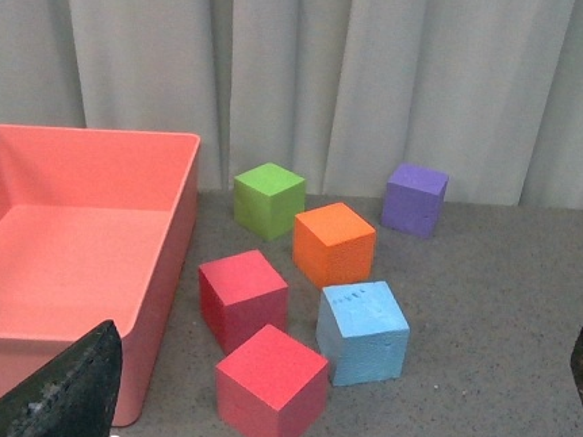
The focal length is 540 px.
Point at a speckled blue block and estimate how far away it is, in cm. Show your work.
Location: (364, 330)
Edges: (358, 284), (367, 380)
Span in the image = √((367 - 358)² + (380 - 284)²) = 96 px
Physical span ≈ 8.0 cm
Depth = focal length × physical span / span in the image = 540 × 8.0 / 96 = 45.0 cm
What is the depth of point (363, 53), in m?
0.614
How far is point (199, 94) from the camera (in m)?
0.661
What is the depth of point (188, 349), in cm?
47.6
